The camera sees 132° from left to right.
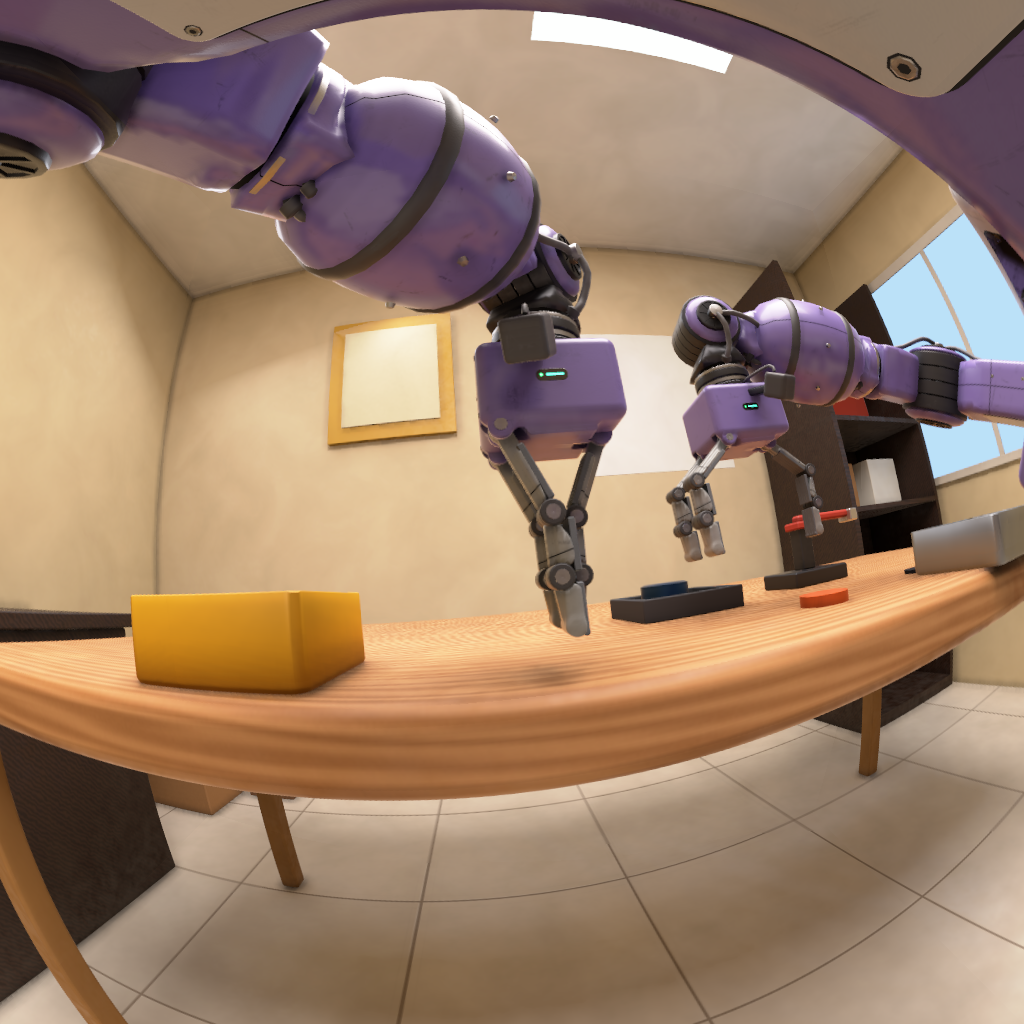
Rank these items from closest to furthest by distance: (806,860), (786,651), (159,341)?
(786,651), (806,860), (159,341)

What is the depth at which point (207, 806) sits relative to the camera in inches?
45.90

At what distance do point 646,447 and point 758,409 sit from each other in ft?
5.54

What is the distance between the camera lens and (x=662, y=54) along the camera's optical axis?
98.8cm

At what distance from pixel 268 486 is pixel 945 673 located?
3.49 m

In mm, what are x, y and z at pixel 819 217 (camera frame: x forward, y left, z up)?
(1783, -1824, 1747)

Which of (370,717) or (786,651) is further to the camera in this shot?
(786,651)

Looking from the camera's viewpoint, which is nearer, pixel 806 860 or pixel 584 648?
pixel 584 648

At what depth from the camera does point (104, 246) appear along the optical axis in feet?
3.86

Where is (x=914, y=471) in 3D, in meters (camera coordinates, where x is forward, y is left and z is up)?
(1.630, -2.079, 0.209)

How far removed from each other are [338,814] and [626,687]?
1.71 m

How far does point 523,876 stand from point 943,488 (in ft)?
8.10

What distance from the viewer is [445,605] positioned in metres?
1.83

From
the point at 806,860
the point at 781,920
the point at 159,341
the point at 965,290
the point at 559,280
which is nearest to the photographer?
the point at 559,280

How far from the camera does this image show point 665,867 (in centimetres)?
89.3

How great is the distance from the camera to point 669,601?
47.9cm

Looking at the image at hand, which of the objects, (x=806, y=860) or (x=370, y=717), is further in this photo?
(x=806, y=860)

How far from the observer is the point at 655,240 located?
216.6cm

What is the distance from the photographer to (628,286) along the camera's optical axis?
86.41 inches

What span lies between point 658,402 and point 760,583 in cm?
140.0

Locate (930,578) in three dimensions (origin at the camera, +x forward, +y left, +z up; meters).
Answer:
(0.315, -0.437, -0.069)

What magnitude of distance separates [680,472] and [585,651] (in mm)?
1847

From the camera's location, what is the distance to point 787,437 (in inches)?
72.41
